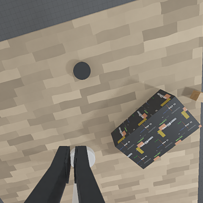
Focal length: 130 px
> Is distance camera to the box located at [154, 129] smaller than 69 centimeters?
yes
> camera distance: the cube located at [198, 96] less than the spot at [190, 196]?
yes
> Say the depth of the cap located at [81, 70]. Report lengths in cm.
34.7
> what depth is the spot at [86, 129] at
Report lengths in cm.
42.4
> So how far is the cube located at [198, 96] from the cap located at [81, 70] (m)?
0.336
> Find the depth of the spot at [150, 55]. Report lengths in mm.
368
